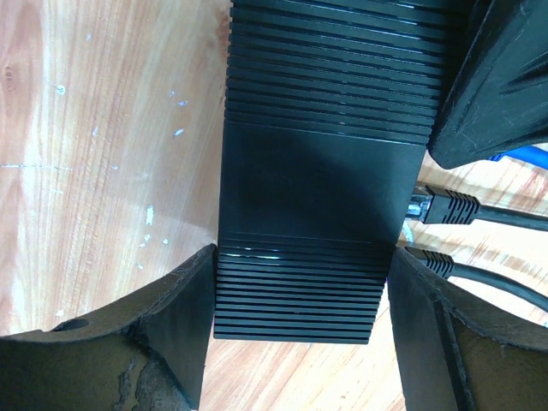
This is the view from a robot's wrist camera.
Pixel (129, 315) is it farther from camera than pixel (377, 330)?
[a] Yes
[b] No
[b]

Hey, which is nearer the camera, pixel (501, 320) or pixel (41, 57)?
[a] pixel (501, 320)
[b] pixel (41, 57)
[a]

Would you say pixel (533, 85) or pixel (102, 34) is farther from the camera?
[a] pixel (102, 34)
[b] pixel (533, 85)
[a]

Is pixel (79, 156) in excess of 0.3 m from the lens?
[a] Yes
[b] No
[b]

